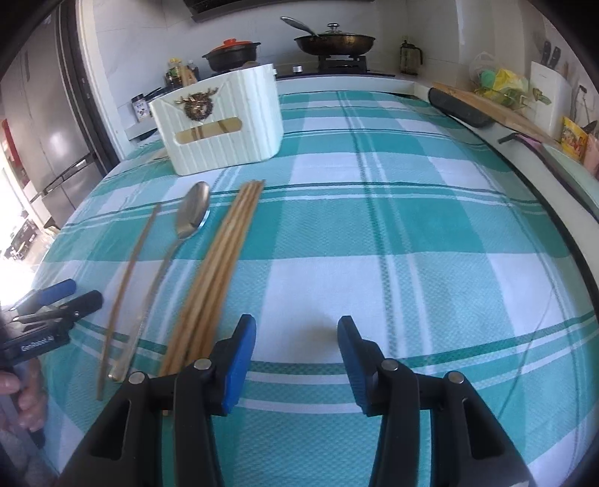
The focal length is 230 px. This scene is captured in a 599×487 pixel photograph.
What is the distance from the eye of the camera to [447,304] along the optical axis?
124 millimetres

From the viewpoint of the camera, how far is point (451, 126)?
336 mm

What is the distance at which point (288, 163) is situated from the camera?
0.26 meters

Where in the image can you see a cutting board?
[497, 108]

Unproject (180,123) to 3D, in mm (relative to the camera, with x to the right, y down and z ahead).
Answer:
(-144, -170, 226)

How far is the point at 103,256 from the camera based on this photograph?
0.20m

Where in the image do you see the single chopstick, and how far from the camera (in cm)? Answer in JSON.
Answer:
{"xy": [122, 285], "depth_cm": 17.1}

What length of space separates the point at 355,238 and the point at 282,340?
0.309 ft

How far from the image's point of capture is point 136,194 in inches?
11.38

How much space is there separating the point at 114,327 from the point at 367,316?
19.6 cm

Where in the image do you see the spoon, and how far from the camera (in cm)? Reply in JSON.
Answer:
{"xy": [187, 224], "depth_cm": 19.6}

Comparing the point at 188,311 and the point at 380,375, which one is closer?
the point at 380,375

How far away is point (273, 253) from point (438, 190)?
0.18 metres

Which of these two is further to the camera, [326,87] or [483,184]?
[326,87]

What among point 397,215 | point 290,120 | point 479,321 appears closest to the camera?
point 479,321

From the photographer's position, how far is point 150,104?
201 mm

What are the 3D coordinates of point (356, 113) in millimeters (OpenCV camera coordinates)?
(123, -293, 385)

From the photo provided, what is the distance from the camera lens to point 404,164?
237 millimetres

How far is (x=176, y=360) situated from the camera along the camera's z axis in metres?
0.12

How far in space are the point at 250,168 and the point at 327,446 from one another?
0.29 metres
